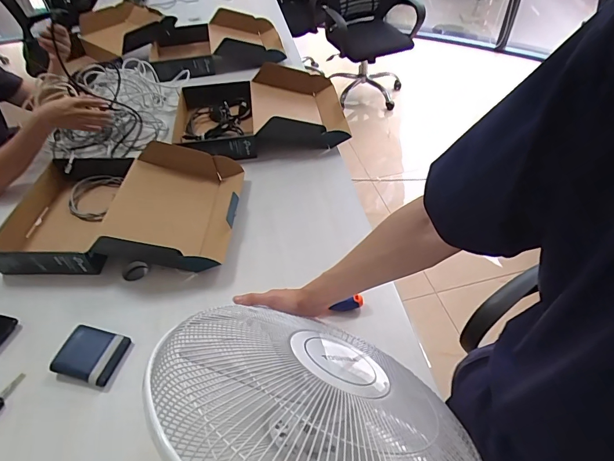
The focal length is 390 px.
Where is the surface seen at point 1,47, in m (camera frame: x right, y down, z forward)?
(-1.655, -0.988, 2.121)

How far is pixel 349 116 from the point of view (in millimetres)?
2554

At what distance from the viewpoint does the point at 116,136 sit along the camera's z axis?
1144 millimetres

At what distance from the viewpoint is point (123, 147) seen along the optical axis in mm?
1122

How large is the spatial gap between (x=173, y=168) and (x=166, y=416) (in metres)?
0.68

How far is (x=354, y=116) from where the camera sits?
2612mm

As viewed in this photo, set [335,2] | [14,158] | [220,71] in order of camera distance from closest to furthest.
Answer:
1. [14,158]
2. [220,71]
3. [335,2]

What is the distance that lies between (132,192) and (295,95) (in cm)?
60.4

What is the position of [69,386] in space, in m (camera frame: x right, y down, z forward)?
(-0.419, 0.276, 0.692)

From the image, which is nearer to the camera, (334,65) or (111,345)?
(111,345)

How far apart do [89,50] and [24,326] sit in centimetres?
107.5

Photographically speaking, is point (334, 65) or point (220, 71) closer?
point (220, 71)

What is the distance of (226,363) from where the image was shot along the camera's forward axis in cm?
52.8

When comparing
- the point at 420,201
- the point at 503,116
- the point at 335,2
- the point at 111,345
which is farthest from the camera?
the point at 335,2

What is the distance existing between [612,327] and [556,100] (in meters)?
0.16

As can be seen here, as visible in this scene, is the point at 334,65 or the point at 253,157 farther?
the point at 334,65

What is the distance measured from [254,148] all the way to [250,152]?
17 millimetres

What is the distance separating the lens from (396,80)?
2476 millimetres

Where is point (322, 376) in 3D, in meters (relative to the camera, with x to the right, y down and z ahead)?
(0.019, 0.171, 0.459)

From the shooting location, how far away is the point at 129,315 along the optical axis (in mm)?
780

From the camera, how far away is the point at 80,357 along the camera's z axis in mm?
709

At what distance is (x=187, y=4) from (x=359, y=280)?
1.58m

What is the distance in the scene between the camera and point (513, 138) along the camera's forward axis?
330mm
